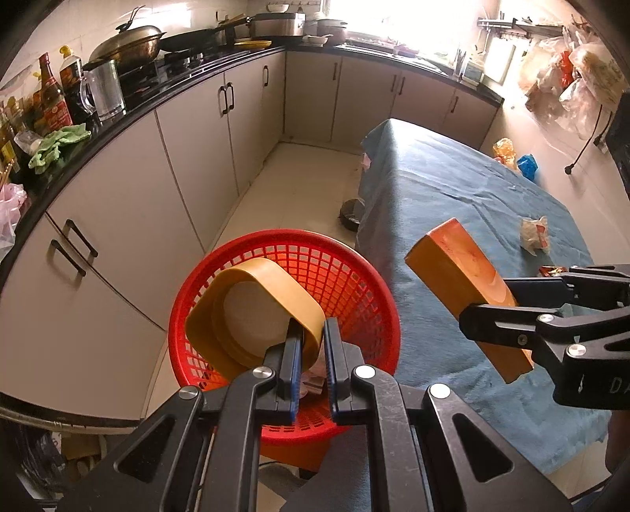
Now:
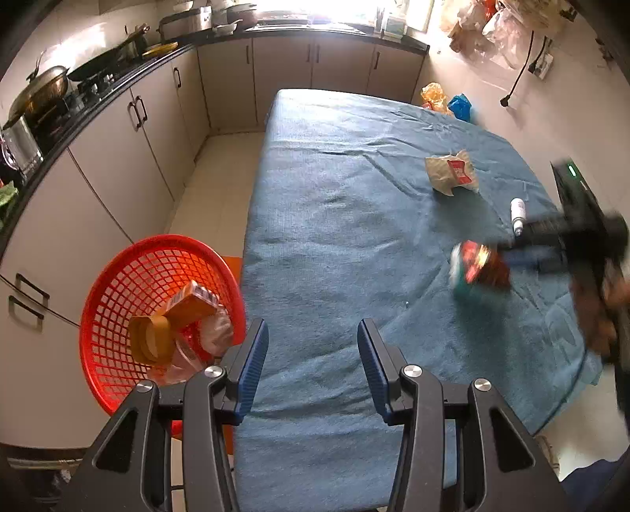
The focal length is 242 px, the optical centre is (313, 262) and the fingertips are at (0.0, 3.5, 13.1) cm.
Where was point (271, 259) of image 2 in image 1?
[418, 281]
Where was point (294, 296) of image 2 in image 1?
[436, 318]
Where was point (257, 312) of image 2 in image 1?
[408, 328]
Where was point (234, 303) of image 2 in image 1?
[391, 316]
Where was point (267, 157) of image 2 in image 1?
[399, 184]
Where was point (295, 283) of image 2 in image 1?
[436, 307]
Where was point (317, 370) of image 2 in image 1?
[450, 384]
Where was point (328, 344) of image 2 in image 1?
[459, 364]
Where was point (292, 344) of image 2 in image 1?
[433, 360]
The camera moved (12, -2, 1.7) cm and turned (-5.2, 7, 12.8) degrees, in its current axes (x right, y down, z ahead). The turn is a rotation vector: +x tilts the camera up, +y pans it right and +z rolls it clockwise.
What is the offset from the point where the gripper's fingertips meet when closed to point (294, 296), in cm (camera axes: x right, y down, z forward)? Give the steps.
Same point in image 1: (436, 318)
Lens distortion: too large to triangulate
Estimated depth ≈ 21.5 cm
Right of the camera = (x - centre x) * depth / focal length = (294 - 313) * 21.5 / 242 = -1.7 cm
Down from the camera = (y - centre y) * depth / focal length = (296 - 262) * 21.5 / 242 = 3.0 cm
From the fingertips = (right, down, depth) - fingertips = (-1.7, 3.0, 21.5) - (0.0, 3.5, 13.1) = (-1.7, -0.5, 8.4) cm
Between the fingers? no
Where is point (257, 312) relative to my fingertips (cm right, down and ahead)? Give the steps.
Same point in image 1: (408, 328)
Lens distortion: too large to triangulate
Estimated depth ≈ 20.4 cm
Right of the camera ≈ -4.9 cm
Down from the camera ≈ 4.4 cm
From the fingertips = (right, down, depth) - fingertips = (-4.9, 4.4, 20.4) - (0.0, 3.5, 13.1) = (-4.9, 0.9, 7.3) cm
Between the fingers? no
